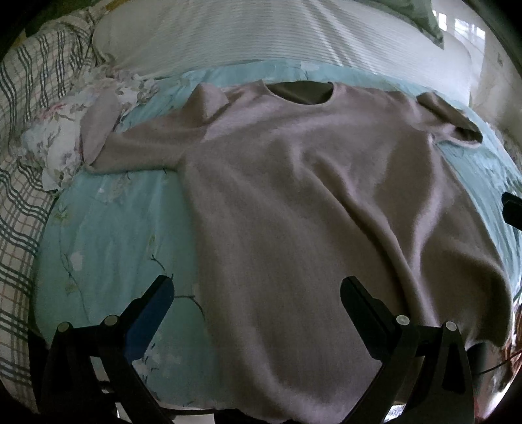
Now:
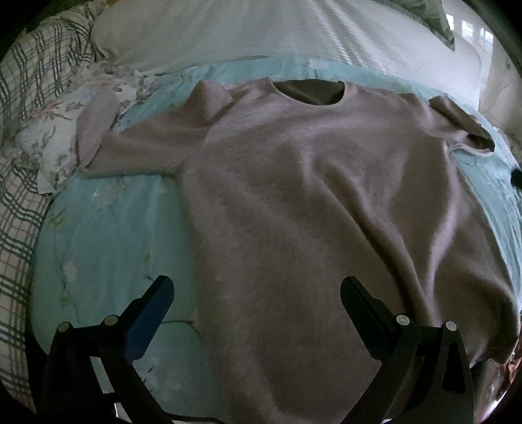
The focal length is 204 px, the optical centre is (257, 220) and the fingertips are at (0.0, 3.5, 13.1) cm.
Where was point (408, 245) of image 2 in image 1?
[393, 225]
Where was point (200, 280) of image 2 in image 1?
[201, 257]
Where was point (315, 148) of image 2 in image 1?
[305, 143]
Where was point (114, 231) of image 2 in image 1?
[120, 221]
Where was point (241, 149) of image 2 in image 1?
[236, 145]
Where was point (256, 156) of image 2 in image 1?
[250, 151]
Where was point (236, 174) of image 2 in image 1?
[232, 166]
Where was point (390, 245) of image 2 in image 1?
[375, 225]
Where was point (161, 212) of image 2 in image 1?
[164, 201]
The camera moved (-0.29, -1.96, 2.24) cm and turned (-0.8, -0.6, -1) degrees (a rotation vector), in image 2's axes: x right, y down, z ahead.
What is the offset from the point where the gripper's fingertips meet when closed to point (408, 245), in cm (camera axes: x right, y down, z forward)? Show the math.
Same point in image 1: (393, 225)
Lens distortion: too large to triangulate
Estimated depth: about 16.2 cm
Right of the camera: about 15.2 cm
Down from the camera: about 2.5 cm
From the fingertips = (right, down, depth) - fingertips = (15.2, 2.5, 16.2) - (0.0, 3.5, 13.1) = (15.2, -1.0, 3.1) cm
Between the fingers? no
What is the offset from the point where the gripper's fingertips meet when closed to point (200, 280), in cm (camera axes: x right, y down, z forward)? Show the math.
Same point in image 1: (201, 257)
Lens distortion: too large to triangulate
Estimated depth: about 18.1 cm
Right of the camera: about -5.4 cm
Down from the camera: about 5.7 cm
From the fingertips = (right, down, depth) - fingertips = (-5.4, 5.7, 18.1) - (0.0, 3.5, 13.1) = (-5.4, 2.2, 5.0) cm
Between the fingers? no
